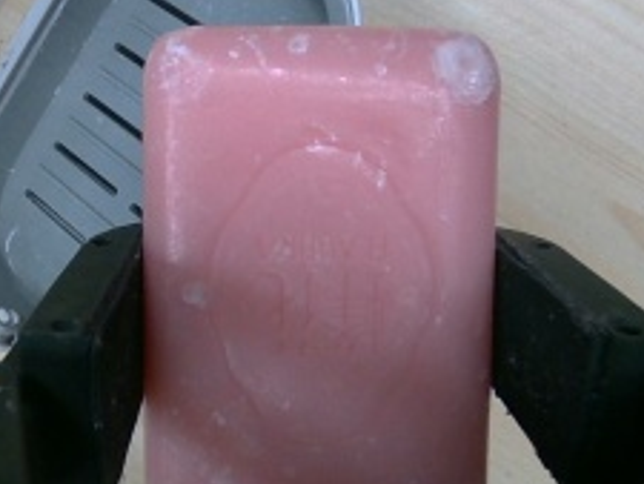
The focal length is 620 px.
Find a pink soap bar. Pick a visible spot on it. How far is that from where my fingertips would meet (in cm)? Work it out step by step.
Where the fingertips would meet: pixel (308, 279), depth: about 11.2 cm
Pink soap bar: pixel (322, 138), depth: about 8.1 cm
Forward = object depth - fingertip depth = 8.1 - 11.2 = -3.1 cm
Right of the fingertips: about -0.1 cm
Down from the fingertips: about -2.1 cm
Distance = sqrt(forward^2 + right^2 + down^2) = sqrt((-3.1)^2 + (-0.1)^2 + (-2.1)^2) = 3.7 cm
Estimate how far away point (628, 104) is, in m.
0.19
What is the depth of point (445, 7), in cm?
19.0
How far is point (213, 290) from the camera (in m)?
0.08
